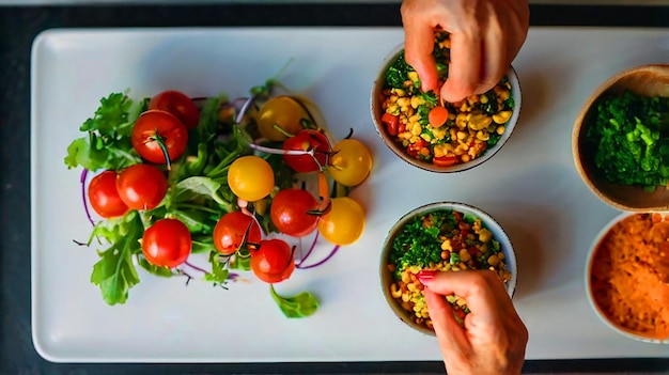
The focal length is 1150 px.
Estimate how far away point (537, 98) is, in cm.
81.6
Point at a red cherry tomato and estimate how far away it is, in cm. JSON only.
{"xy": [159, 136], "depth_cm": 76.4}
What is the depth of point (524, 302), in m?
0.816
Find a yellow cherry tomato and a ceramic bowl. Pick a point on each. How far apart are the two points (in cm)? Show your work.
Yellow cherry tomato: at (281, 118), depth ≈ 80.1 cm
Ceramic bowl: at (429, 165), depth ≈ 77.2 cm
Gap across the image ≈ 10.5 cm
Depth gap = 80.1 - 77.2 = 2.9 cm
Total distance = √(gap across the image² + depth gap²) = √(10.5² + 2.9²) = 10.9 cm
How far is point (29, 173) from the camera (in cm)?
85.3
